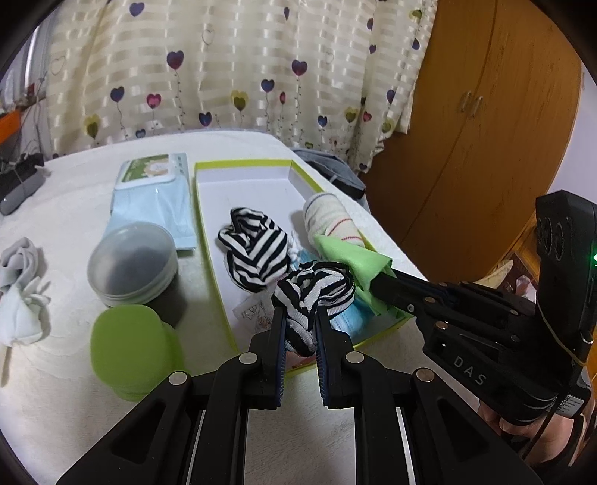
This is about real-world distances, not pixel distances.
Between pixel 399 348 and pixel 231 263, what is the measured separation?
0.559 ft

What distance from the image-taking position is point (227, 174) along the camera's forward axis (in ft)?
1.005

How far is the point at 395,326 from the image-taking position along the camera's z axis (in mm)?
180

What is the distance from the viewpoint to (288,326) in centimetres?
10.3

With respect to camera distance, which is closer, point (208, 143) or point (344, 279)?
point (344, 279)

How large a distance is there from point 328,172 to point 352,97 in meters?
0.418

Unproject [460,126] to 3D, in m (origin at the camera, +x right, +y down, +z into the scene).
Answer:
(0.611, -0.477, 0.606)

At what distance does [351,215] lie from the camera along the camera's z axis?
320 mm

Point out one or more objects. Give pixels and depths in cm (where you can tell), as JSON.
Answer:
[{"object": "white-covered table", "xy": [75, 231]}, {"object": "green-rimmed box", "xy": [243, 163], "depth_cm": 30.9}, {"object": "black-and-white striped sock", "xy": [313, 289], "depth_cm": 11.5}]

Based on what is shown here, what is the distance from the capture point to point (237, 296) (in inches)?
7.41

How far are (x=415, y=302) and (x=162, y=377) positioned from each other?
0.148 m

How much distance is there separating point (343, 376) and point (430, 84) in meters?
1.068

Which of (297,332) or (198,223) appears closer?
(297,332)

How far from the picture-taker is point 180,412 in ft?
0.163

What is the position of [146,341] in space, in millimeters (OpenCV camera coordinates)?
(-76, 44, 91)

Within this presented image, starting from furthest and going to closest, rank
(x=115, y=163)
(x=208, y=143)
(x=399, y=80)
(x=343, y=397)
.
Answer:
(x=399, y=80)
(x=208, y=143)
(x=115, y=163)
(x=343, y=397)

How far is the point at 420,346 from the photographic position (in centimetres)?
19.0

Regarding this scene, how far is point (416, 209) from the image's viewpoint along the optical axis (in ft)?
2.924
